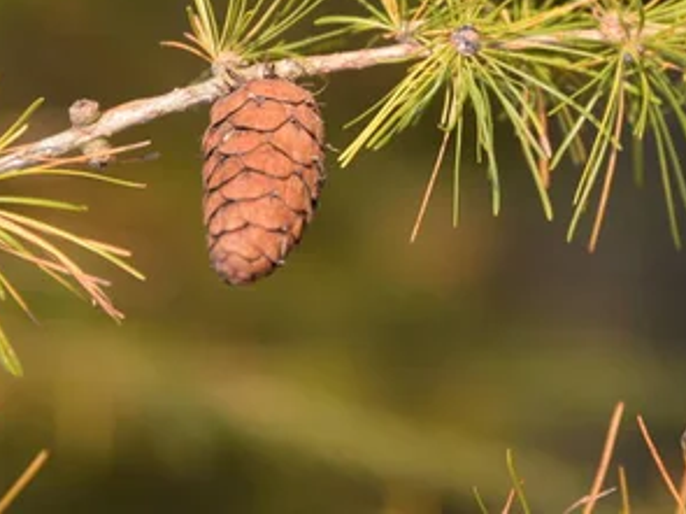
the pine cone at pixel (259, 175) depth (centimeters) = 33
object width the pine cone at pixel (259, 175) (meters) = 0.02
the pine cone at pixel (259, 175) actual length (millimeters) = 30
